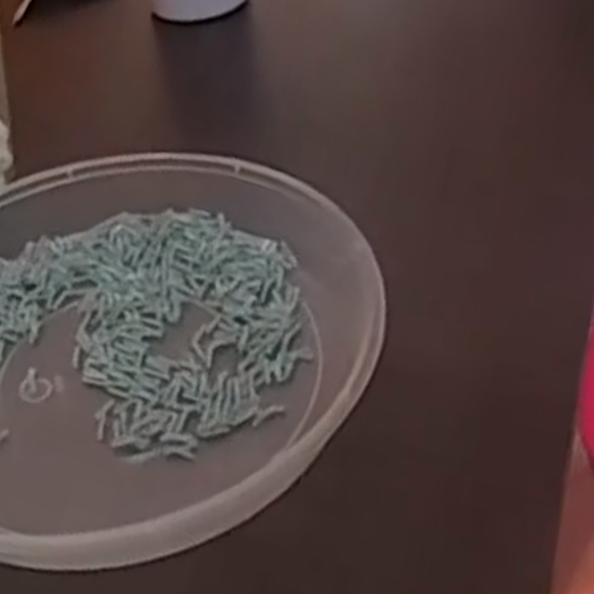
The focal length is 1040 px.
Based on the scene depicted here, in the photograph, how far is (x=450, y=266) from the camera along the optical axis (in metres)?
0.879

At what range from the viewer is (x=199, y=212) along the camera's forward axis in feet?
1.746

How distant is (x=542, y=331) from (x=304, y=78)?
29.4cm

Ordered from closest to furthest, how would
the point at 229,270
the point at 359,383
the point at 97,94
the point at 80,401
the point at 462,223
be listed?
the point at 359,383
the point at 80,401
the point at 229,270
the point at 97,94
the point at 462,223

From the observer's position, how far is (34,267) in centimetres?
52.0

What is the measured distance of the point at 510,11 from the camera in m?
0.794

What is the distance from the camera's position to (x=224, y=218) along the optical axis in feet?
1.729

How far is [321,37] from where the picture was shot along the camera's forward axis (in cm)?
79.1

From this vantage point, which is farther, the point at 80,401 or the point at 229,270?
the point at 229,270

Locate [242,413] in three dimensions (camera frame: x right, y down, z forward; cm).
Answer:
(-2.3, 4.8, 43.8)

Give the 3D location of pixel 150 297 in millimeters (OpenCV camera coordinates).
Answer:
(-71, 0, 498)

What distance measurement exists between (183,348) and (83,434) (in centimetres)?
6.2

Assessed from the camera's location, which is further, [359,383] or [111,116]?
[111,116]

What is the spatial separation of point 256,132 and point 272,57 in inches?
2.53

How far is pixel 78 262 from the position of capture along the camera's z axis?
20.60 inches

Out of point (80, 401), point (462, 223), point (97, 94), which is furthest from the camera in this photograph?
point (462, 223)

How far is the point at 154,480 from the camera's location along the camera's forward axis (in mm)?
423

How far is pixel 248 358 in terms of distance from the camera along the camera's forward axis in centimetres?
46.3

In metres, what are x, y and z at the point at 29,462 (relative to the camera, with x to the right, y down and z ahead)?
(-0.112, 0.069, 0.433)

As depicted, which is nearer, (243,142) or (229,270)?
(229,270)

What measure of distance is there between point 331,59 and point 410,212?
5.76 inches

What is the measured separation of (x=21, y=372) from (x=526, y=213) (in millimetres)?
525

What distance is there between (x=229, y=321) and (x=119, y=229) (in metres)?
0.095
